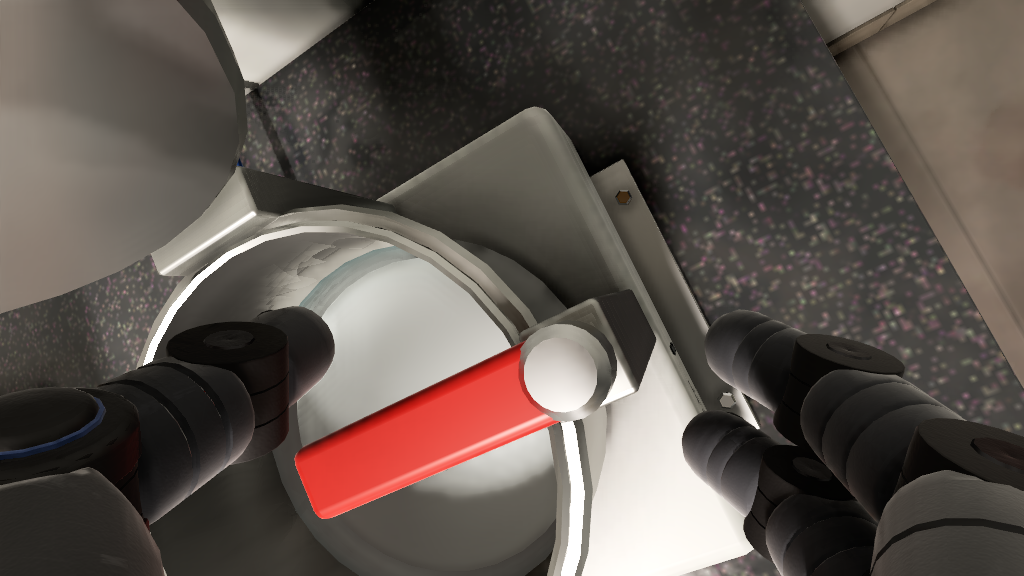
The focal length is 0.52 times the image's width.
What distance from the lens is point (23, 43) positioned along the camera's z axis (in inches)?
3.82

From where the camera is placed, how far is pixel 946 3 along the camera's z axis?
0.995 meters

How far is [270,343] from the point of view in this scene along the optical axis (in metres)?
0.122

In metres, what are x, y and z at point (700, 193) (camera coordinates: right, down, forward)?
(0.109, -0.054, 0.315)

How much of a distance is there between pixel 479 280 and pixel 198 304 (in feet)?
0.402

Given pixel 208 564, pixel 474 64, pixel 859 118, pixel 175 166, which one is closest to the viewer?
pixel 175 166

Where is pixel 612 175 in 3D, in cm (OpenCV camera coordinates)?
(6.0, -6.7, 32.5)

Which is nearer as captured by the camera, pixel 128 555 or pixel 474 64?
pixel 128 555

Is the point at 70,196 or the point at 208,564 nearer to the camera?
the point at 70,196

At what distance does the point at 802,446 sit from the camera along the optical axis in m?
0.119

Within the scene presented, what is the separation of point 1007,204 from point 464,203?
45.14 inches

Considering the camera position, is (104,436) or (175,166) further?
(175,166)

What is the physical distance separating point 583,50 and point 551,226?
13.3 centimetres

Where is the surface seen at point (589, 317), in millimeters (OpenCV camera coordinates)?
(21, 8, 147)

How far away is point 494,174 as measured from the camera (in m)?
0.278

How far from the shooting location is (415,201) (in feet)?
0.954

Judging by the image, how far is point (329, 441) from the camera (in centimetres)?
15.3

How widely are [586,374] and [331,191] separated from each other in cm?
16.1

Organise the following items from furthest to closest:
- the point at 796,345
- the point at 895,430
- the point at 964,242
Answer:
the point at 964,242, the point at 796,345, the point at 895,430

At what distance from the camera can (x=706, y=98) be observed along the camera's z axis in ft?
1.026

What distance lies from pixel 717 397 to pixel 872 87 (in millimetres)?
1016

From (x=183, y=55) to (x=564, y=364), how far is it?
106 mm

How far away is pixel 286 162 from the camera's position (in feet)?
1.305
